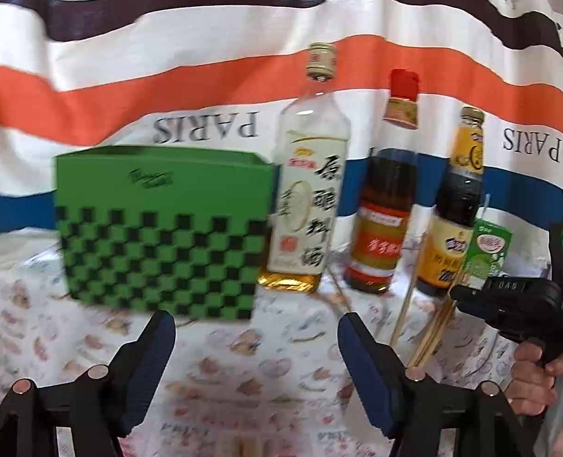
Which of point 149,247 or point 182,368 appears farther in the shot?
point 182,368

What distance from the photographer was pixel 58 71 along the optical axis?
7.67 inches

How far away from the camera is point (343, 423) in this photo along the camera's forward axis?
284 mm

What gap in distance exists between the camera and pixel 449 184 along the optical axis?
0.30m

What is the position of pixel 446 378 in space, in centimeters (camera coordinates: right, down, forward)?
(28.1, 24.2, 36.9)

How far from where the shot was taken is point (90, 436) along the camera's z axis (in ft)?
0.14

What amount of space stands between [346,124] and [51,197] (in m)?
0.32

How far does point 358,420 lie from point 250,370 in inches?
5.57

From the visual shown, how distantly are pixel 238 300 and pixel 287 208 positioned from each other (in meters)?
0.10

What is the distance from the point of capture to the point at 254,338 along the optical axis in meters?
0.27

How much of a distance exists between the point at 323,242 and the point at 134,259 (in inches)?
7.01

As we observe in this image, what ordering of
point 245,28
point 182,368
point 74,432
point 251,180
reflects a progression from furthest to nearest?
point 182,368 → point 245,28 → point 251,180 → point 74,432

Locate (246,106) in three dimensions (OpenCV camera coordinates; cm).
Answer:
(-3.9, -14.9, 32.1)

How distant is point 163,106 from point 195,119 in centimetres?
4.9

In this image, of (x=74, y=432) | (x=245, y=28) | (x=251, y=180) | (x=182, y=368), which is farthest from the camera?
(x=182, y=368)

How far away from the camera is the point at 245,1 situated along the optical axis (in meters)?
0.22

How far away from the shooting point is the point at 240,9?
0.22 metres

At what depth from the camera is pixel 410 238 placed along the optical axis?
350 millimetres

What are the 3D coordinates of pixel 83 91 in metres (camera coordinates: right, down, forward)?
(-0.194, -0.142, 0.211)

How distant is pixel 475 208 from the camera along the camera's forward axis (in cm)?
29.5

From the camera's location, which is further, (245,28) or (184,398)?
(184,398)

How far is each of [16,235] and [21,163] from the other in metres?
0.10

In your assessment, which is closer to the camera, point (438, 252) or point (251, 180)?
point (251, 180)
